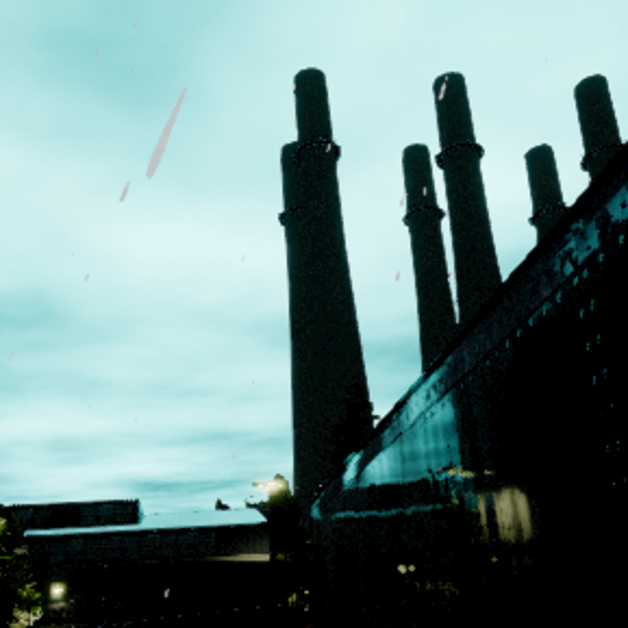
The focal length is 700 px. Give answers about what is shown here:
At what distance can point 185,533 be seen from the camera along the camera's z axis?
48.0m

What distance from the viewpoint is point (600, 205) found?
98.3 inches

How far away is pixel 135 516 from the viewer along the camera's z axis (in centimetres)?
5080

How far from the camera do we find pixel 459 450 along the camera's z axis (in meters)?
3.69

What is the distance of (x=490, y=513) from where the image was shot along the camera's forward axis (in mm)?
3280

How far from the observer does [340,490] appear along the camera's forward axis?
23.4ft
